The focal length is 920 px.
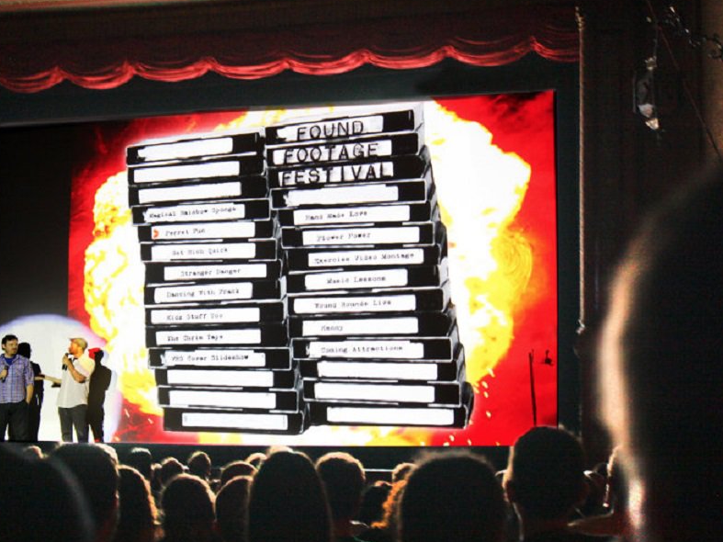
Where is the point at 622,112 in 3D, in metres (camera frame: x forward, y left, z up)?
(5.70, -1.62, 0.98)

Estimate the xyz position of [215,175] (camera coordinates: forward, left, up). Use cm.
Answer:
(631, 101, 65)

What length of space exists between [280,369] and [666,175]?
108 inches

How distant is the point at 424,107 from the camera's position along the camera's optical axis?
6.17 meters

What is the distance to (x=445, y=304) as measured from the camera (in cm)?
589

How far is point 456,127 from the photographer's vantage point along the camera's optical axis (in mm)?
6098

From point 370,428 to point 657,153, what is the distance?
8.16ft

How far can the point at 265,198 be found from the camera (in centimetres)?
621

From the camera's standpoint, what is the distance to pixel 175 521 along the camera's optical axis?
2.12 m

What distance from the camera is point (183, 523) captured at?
6.91 feet

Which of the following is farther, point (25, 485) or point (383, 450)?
point (383, 450)

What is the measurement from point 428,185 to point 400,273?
23.8 inches

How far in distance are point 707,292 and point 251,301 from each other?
5959mm

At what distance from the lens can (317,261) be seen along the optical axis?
6.09m

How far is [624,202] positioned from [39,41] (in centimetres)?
425

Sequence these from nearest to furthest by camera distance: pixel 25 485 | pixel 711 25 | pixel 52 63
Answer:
1. pixel 25 485
2. pixel 711 25
3. pixel 52 63

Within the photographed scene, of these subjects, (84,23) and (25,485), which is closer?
(25,485)

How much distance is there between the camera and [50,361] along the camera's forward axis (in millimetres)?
6389

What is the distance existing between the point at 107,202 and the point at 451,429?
291 centimetres

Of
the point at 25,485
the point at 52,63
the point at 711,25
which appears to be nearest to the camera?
the point at 25,485

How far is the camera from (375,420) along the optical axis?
19.4ft

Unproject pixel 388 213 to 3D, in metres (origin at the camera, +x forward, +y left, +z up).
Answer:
(5.94, -0.17, 0.37)
